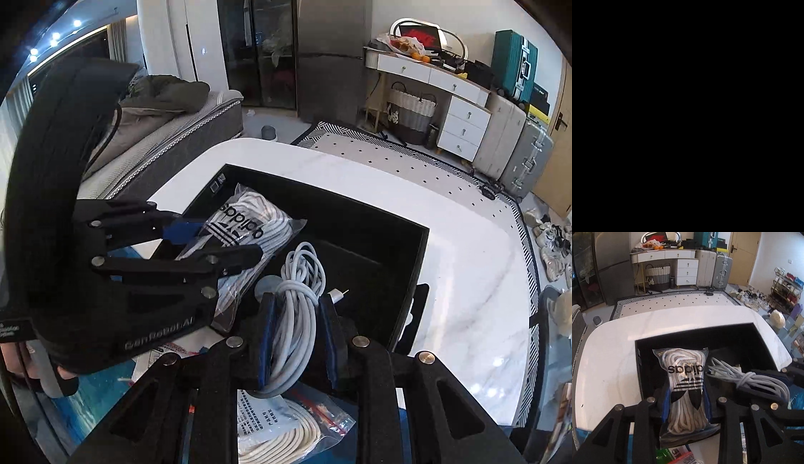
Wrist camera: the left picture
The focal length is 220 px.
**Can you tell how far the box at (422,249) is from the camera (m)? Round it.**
around 0.14 m

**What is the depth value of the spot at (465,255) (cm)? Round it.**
around 21 cm

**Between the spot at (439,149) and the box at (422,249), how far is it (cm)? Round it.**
around 180 cm

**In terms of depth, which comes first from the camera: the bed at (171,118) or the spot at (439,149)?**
the bed at (171,118)

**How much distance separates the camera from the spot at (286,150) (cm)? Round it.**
around 33 cm

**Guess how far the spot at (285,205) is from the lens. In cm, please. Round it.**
around 21 cm

